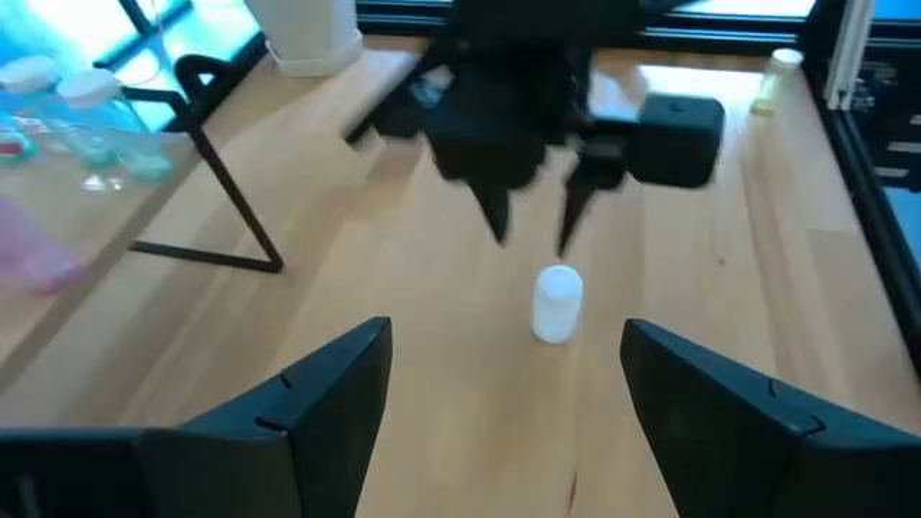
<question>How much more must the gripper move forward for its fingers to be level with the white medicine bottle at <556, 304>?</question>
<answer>19.9cm</answer>
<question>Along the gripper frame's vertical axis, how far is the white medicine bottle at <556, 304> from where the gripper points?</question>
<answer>8.2cm down</answer>
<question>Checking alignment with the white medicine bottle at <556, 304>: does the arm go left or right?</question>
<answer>right</answer>
